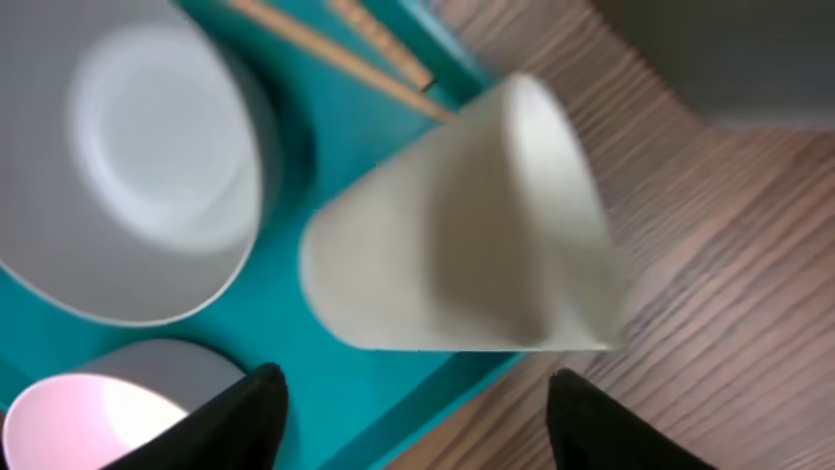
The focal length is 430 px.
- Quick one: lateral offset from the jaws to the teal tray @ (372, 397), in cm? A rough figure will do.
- 2 centimetres left
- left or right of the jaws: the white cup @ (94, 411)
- left
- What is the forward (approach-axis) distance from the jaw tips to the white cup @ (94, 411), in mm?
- ~78 millimetres
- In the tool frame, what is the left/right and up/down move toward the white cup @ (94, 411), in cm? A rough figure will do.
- 16 centimetres left, then 10 centimetres down
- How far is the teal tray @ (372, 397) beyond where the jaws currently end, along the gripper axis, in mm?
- ~84 millimetres
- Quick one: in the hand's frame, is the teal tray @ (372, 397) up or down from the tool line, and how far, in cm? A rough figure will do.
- 9 centimetres down
